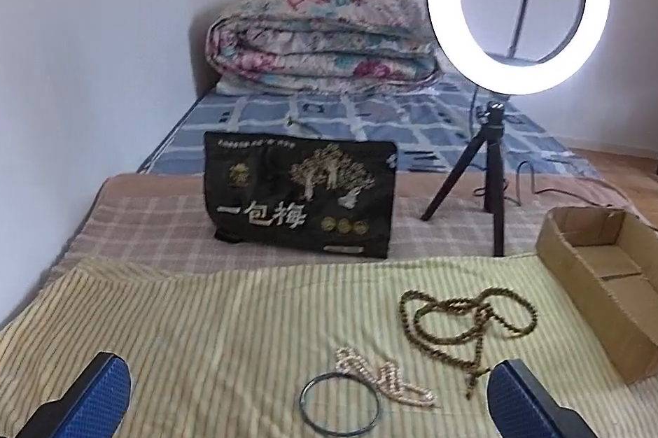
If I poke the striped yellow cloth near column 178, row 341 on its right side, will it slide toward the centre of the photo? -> No
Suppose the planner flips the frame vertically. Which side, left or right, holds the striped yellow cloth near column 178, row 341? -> Left
